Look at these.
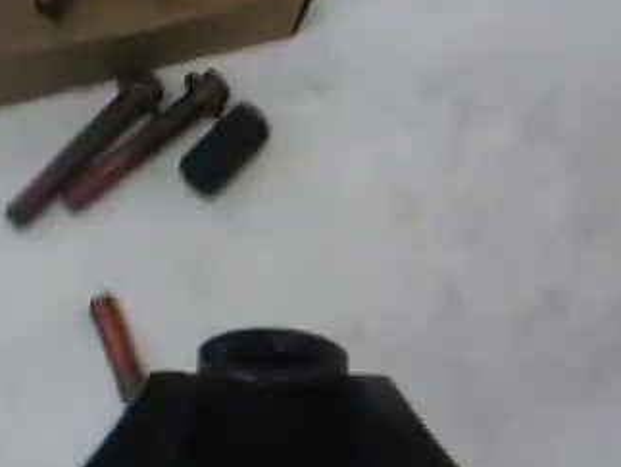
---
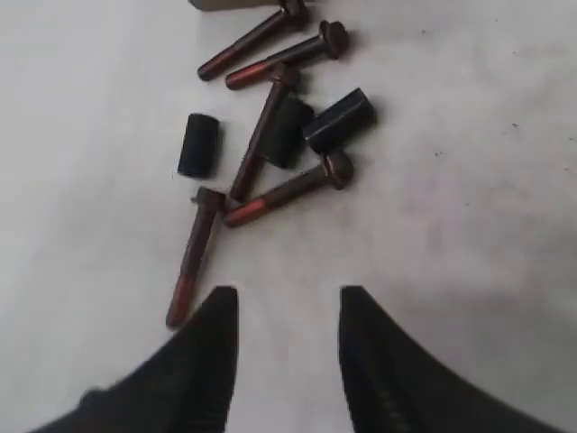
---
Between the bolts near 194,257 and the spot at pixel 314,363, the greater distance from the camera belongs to the bolts near 194,257.
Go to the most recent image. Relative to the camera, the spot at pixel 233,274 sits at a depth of 228 millimeters.
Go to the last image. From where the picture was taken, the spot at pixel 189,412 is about 66 millimeters away.
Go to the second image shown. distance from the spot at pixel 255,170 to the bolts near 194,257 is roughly 56 millimeters
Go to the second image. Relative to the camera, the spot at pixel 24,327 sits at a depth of 288 millimeters.
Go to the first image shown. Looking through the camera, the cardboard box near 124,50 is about 344 millimeters away.
